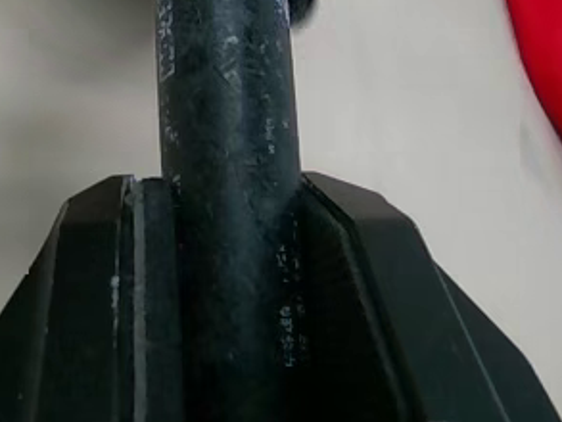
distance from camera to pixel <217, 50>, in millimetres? 91 mm.
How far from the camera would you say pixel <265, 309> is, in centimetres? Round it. 8 cm.
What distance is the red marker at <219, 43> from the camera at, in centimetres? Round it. 9 cm.
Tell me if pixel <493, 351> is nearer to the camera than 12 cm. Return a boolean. True
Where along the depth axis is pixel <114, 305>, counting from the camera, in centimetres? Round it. 6 cm.
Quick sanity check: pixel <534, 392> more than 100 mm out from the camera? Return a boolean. False
